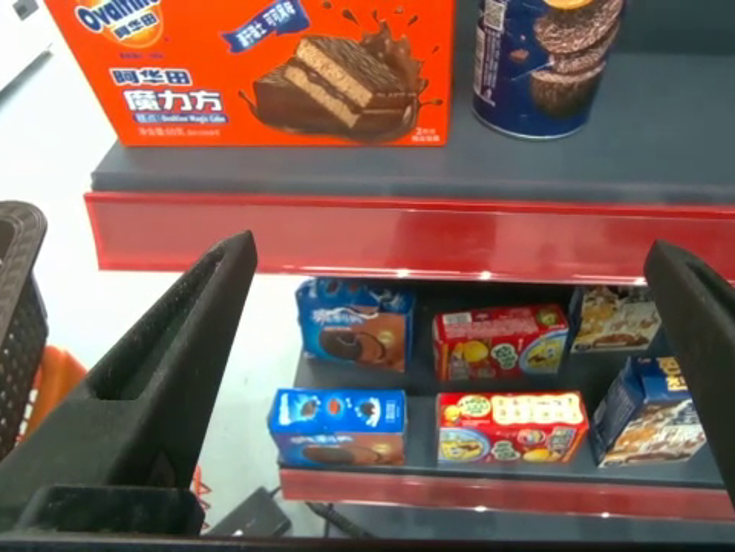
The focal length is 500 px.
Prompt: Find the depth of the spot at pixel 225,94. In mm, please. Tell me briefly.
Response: Maybe 246 mm.

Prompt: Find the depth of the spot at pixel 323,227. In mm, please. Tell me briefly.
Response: Maybe 245 mm.

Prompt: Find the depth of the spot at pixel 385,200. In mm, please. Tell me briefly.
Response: Maybe 238 mm.

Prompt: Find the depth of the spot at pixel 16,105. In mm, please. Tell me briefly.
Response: Maybe 2004 mm.

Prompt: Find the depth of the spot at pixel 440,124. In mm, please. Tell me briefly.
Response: Maybe 246 mm.

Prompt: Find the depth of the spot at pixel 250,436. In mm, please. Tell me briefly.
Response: Maybe 1120 mm.

